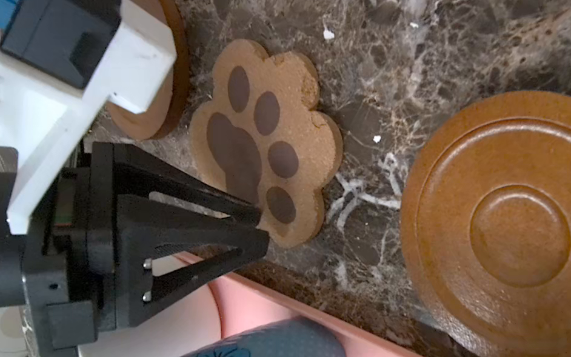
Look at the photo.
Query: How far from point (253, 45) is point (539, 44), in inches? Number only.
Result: 6.0
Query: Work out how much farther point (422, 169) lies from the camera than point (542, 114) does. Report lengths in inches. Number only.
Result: 1.5
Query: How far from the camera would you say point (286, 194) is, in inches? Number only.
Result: 9.6
